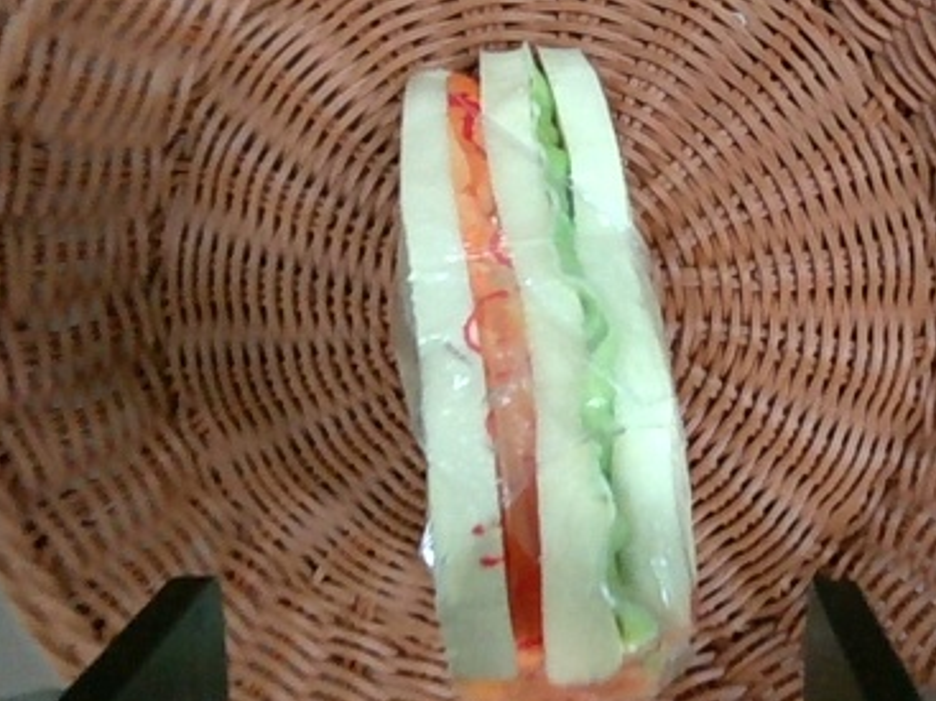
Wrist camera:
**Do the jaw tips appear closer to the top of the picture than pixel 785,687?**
Yes

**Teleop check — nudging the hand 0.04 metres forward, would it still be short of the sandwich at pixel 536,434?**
No

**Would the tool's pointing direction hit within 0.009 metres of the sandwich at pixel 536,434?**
No

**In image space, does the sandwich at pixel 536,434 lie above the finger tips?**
Yes

